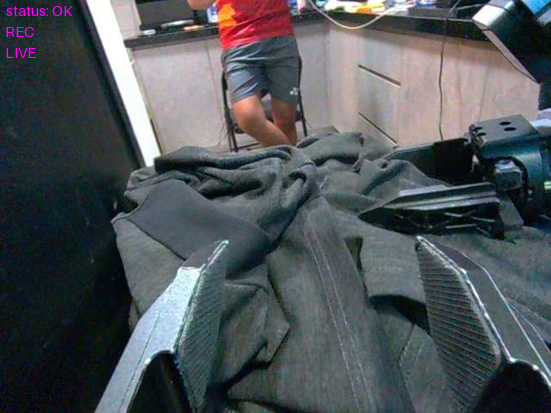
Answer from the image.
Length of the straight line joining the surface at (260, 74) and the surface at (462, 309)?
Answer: 117.6 cm or so.
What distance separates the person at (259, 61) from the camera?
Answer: 114.1 cm.
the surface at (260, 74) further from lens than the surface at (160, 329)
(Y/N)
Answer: Y.
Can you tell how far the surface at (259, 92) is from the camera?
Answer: The depth is 117.0 cm.
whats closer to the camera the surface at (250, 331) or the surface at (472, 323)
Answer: Pretty sure it's the surface at (472, 323).
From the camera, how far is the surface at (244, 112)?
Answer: Roughly 115.1 cm from the viewpoint.
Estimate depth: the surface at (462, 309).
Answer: I'd estimate 8.1 cm.
